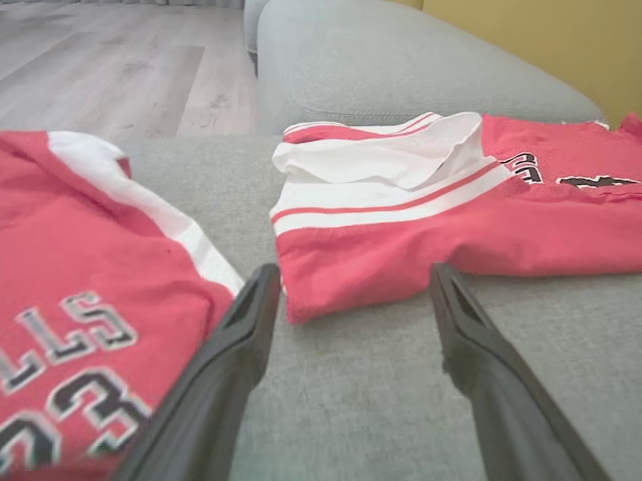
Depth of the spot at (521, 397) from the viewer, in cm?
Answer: Roughly 6.3cm.
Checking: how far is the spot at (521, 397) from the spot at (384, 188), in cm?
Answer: 15.0cm or so.
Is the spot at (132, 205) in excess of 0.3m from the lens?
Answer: no
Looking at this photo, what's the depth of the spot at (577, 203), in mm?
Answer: I'd say 206mm.
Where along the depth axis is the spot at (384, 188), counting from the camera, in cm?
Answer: It's about 20.2cm away.
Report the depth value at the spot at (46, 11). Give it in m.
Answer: About 2.580m.
